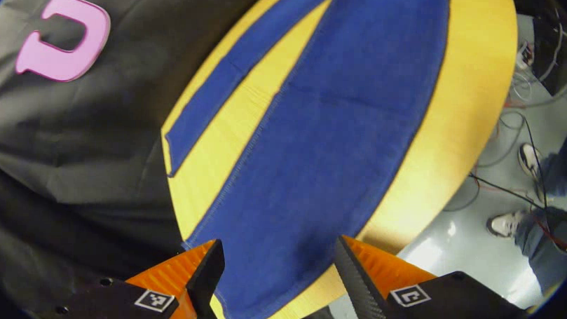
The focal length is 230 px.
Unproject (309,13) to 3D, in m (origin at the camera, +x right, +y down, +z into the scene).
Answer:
(0.057, -0.343, 0.372)

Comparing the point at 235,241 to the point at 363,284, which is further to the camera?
the point at 235,241

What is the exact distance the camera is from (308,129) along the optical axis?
26.4cm

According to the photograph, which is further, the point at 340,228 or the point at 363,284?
the point at 340,228

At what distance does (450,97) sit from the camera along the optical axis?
0.16 m

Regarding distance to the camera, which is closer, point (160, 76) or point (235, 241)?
point (235, 241)

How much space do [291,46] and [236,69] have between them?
0.16m

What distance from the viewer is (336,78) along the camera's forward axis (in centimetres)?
26.4

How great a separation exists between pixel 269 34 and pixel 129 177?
735mm

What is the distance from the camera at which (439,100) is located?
16.9 centimetres

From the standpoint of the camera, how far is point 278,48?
392 mm

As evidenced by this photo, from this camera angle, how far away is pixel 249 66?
0.43 m

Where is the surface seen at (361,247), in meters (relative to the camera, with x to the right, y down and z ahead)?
(0.049, 0.063, 0.125)

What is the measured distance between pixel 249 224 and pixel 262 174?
74mm

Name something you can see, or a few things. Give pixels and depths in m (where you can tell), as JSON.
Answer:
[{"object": "table", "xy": [472, 78]}, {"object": "flat jeans", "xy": [331, 127], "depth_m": 0.242}]

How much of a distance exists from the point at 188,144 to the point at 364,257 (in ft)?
1.56

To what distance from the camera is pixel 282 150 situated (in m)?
0.28

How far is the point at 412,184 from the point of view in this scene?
6.50 inches
